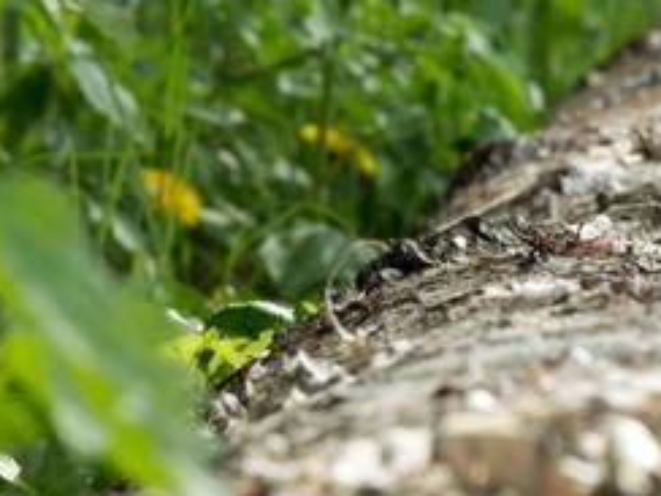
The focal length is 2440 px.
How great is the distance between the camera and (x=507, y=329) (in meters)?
1.33

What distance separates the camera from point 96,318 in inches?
31.7

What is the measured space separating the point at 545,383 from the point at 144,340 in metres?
0.34

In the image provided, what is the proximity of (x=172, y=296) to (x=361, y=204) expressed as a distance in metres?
0.68

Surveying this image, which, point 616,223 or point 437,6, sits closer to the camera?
point 616,223

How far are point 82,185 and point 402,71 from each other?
1.36ft

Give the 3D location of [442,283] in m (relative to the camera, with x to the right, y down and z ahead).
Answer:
(0.07, 0.02, 1.55)

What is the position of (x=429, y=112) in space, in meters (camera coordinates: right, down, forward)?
(0.11, -0.16, 2.81)

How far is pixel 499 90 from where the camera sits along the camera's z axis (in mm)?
2747

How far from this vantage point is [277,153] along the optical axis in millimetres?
2850

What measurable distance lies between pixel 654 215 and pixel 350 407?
0.63m

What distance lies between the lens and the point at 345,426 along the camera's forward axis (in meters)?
1.14

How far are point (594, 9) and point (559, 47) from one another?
218 mm

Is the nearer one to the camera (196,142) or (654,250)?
(654,250)

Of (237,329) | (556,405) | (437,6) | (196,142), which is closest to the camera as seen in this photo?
(556,405)

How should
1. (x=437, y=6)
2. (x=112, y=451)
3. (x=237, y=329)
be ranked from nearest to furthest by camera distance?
(x=112, y=451) < (x=237, y=329) < (x=437, y=6)

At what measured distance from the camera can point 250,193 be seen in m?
2.80

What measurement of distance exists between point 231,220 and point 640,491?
1.63 metres

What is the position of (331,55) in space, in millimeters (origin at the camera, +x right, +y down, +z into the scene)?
(1, -212, 2690)

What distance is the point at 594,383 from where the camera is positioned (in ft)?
3.73

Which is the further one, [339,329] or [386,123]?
[386,123]

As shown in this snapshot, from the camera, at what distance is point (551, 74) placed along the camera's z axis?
332cm

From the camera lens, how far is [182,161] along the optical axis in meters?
2.61
